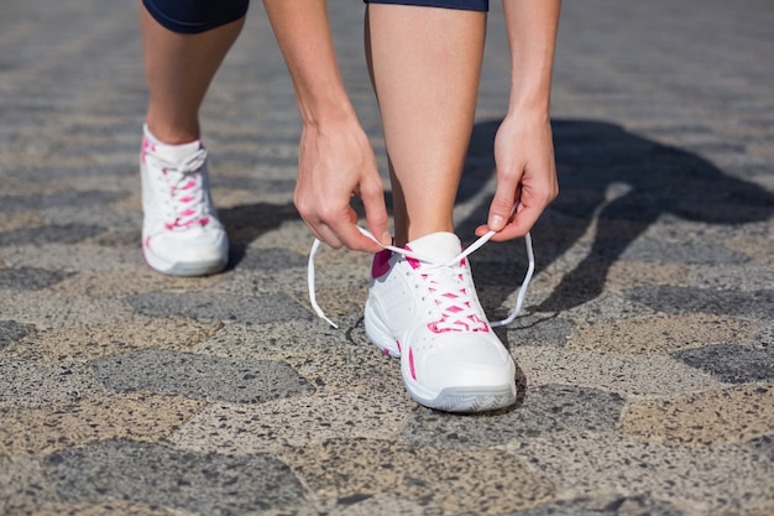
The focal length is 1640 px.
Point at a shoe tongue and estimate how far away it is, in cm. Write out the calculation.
Pixel: (437, 246)
Endpoints: (406, 246), (461, 246)
Size in pixels = 461 - 406 = 55 px
Actual size ~ 5.3 cm
Depth = focal length * actual size / size in pixels = 1640 * 5.3 / 55 = 158.0 cm
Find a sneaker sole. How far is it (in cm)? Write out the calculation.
Pixel: (466, 397)
Endpoints: (409, 395), (514, 399)
Size in pixels = sqrt((514 - 409)**2 + (399 - 395)**2) = 105 px
Actual size ~ 9.3 cm
Depth = focal length * actual size / size in pixels = 1640 * 9.3 / 105 = 145.3 cm
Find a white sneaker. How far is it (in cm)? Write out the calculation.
Pixel: (438, 328)
Endpoints: (397, 253), (482, 410)
Size in pixels = sqrt((482 - 397)**2 + (410 - 253)**2) = 179 px
Actual size ~ 16.7 cm
Depth = focal length * actual size / size in pixels = 1640 * 16.7 / 179 = 153.0 cm
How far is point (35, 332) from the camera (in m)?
1.655
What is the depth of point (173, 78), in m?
1.856
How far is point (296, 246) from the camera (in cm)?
198.5
